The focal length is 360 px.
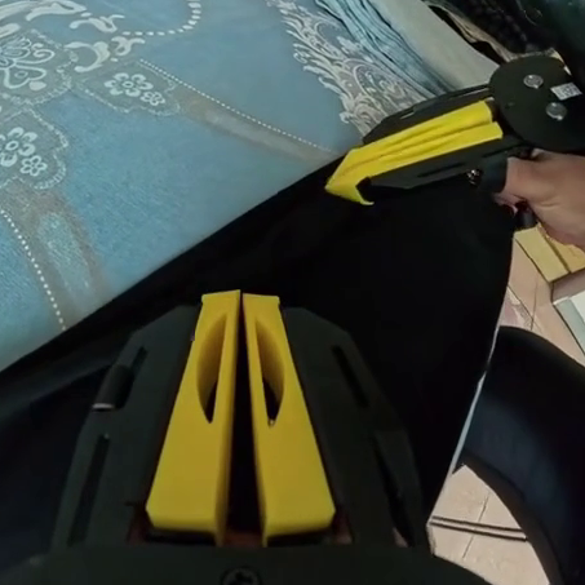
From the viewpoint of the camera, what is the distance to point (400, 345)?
371 millimetres

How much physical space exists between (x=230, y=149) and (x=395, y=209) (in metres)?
0.218

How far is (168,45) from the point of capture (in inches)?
16.90

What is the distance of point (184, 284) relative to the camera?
0.297 m

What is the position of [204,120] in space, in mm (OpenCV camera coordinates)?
(-98, -203, 394)

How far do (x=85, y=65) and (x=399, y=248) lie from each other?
17.78 inches

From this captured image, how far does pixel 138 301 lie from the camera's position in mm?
276

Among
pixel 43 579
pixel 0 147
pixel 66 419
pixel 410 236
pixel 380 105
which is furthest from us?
pixel 380 105

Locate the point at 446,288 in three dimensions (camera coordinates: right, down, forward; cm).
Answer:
(19.5, -0.6, 44.3)

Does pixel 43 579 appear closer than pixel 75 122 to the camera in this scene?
Yes

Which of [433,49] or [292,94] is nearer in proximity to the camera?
[292,94]

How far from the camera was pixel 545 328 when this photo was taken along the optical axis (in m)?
2.137

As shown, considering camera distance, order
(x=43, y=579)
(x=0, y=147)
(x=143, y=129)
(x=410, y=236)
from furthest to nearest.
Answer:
1. (x=410, y=236)
2. (x=143, y=129)
3. (x=0, y=147)
4. (x=43, y=579)

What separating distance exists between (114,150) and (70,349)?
0.688 feet

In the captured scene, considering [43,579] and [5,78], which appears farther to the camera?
[5,78]

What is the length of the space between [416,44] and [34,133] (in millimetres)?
726

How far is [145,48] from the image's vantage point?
0.410m

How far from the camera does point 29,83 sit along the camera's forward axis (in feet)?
1.026

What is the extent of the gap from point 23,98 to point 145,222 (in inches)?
8.88

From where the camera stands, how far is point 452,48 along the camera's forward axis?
76.9cm

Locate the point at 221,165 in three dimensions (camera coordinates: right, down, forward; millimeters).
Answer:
(-74, -138, 376)

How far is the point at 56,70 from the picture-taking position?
1.100ft

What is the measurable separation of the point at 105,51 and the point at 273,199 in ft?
1.026
